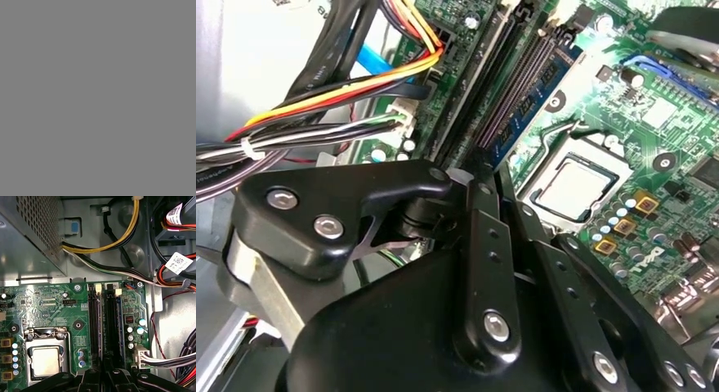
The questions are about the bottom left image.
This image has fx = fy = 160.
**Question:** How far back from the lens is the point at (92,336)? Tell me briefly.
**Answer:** 17cm or so.

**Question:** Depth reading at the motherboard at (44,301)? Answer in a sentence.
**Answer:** I'd say 19cm.

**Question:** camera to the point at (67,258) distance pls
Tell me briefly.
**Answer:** Approximately 20cm.

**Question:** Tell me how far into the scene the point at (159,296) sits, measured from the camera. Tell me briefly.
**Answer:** Around 20cm.

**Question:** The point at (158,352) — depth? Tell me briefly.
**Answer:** About 20cm.

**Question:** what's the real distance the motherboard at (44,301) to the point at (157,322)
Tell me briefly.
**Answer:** Estimated: 14cm.

